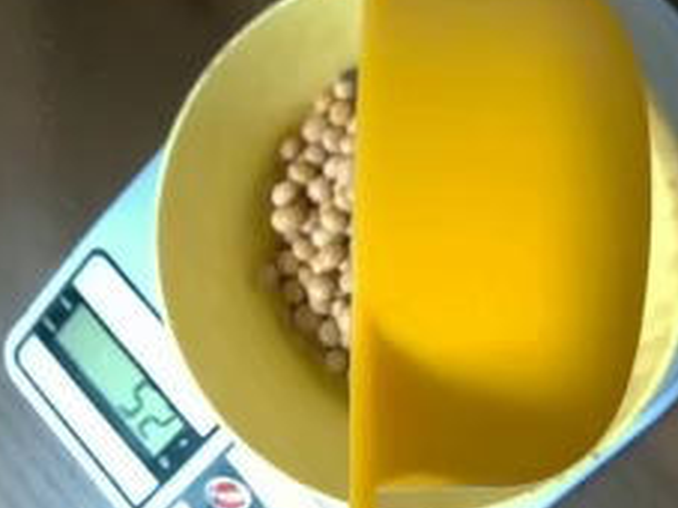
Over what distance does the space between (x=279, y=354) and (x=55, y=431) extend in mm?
112

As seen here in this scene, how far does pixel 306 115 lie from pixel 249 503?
120mm

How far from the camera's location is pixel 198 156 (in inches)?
9.01

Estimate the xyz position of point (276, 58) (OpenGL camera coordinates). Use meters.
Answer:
(-0.014, 0.045, -0.226)

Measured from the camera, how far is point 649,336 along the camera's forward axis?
0.642 ft

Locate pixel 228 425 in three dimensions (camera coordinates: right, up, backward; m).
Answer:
(-0.025, -0.040, -0.222)

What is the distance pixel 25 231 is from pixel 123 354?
0.065 m

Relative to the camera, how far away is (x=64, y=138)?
0.328 metres

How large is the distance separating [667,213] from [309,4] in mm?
87

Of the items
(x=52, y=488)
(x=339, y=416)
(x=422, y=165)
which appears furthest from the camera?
(x=52, y=488)

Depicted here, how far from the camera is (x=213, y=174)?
23.4 cm

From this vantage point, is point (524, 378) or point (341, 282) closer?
point (524, 378)

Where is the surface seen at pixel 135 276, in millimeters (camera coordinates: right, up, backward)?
(-62, -7, -298)

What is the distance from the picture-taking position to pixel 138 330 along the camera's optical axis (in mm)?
299

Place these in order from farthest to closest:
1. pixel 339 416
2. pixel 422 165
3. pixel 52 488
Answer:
pixel 52 488, pixel 339 416, pixel 422 165

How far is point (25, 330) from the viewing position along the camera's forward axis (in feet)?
1.040

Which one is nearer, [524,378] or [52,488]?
[524,378]

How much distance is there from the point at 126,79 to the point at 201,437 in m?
0.119

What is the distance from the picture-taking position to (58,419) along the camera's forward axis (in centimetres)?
31.6

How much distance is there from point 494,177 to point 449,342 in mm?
17

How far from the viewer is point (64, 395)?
0.313 meters

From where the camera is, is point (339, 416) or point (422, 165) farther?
point (339, 416)

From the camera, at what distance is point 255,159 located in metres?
0.243
